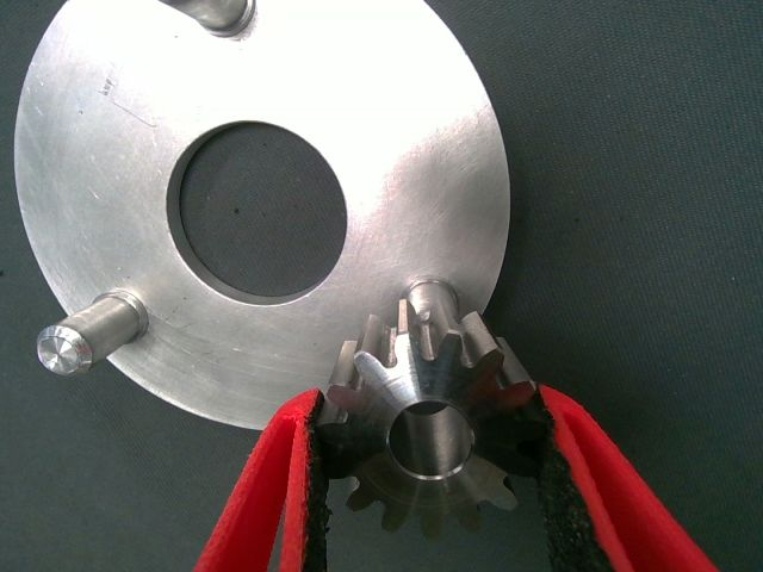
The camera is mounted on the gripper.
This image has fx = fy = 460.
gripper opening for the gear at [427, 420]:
37 millimeters
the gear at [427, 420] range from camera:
92 millimeters
